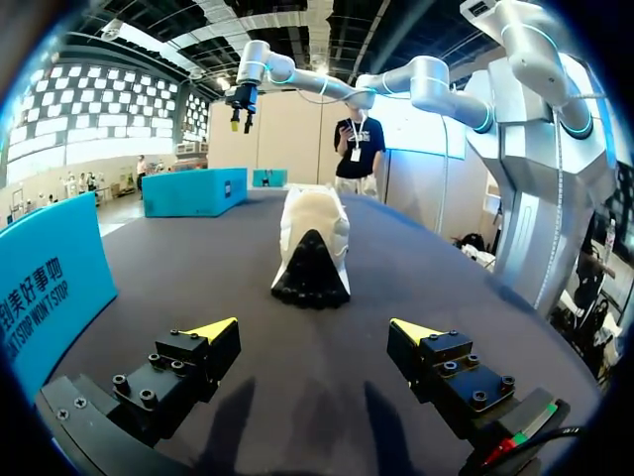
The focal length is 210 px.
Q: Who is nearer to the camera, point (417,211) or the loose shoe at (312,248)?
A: loose shoe at (312,248)
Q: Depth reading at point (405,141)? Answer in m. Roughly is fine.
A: 1.7
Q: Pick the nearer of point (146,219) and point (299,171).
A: point (146,219)
